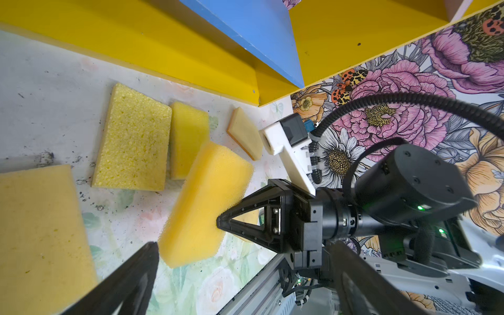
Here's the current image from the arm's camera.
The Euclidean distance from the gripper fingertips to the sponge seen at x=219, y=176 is 10 cm.
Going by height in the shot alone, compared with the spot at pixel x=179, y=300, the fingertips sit higher.
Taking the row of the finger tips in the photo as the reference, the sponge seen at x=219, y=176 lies above it.
